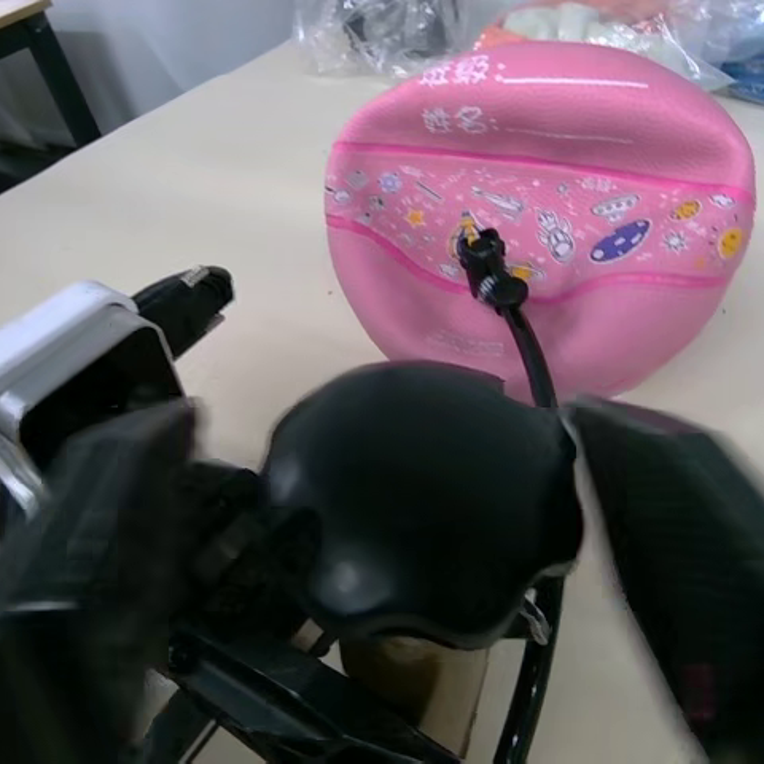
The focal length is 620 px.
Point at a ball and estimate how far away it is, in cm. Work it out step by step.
Pixel: (561, 209)
Edge pixels: (324, 212), (752, 228)
Span in pixels = sqrt((752 - 324)**2 + (228 - 212)**2) = 428 px
True span ~ 16.5 cm
Distance from the camera = focal length * true span / span in pixels = 620 * 16.5 / 428 = 23.9 cm
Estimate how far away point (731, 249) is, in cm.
21.9
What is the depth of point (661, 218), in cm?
22.9
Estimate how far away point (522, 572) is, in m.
0.078
